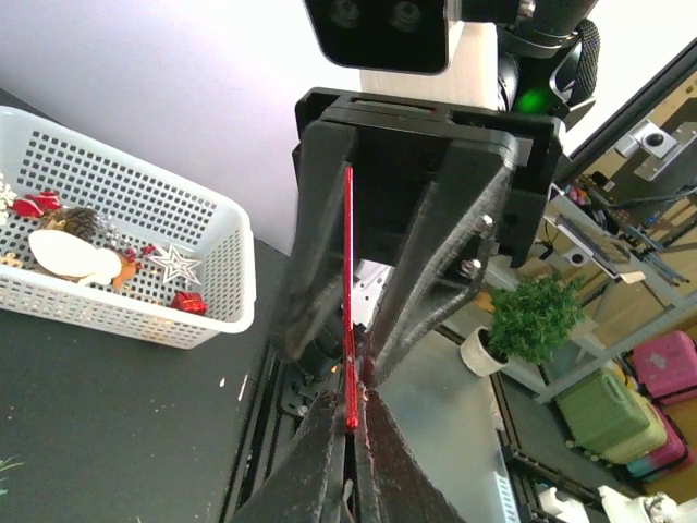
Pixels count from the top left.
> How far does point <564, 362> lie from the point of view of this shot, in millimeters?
2857 millimeters
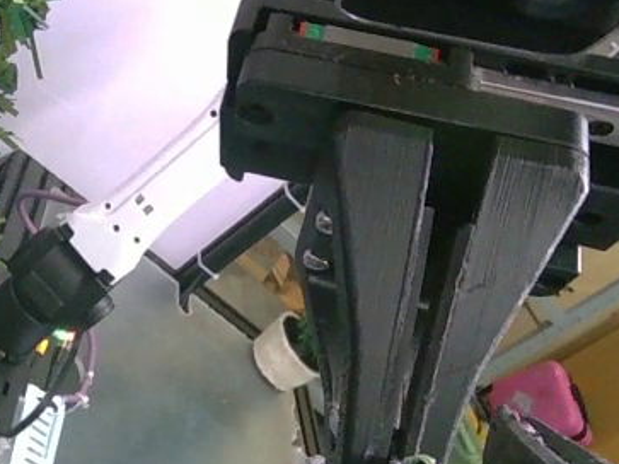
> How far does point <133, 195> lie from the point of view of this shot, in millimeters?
501 millimeters
